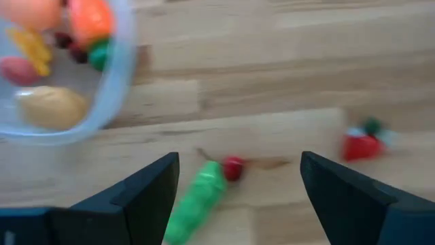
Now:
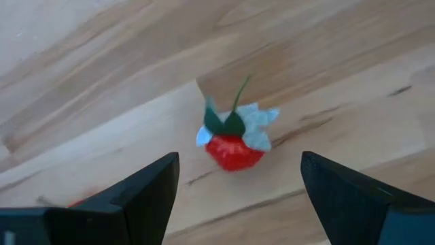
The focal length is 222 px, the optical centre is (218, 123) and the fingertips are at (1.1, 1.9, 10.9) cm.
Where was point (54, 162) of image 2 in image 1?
[227, 126]
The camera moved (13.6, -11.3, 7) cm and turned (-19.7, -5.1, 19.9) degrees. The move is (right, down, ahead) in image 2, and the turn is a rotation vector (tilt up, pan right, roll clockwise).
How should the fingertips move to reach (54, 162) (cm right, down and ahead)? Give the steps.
Match in image 1: (227, 126)
Lens distortion: small
Corrected for the turn = (227, 126) rotated by (19.7, 5.1, -19.9) degrees = (234, 41)
Shift in x = 234 - 54 = 180 px
Pixels from centre = 234 - 218 = 16 px
Depth = (focal length * move right - pixels from centre * move ahead) / shift = (222 * 13.6 - 16 * 7) / 180 = (3019.2 - 112) / 180 = 2907.2 / 180 = 16.2 cm
Right of the camera: about -12.2 cm
Down from the camera: about 2.9 cm
Offset = (right, down, depth) - fingertips = (-12.2, 2.9, 16.2) - (1.1, 1.9, 10.9) = (-13.3, 1.0, 5.3) cm
Between the fingers? no
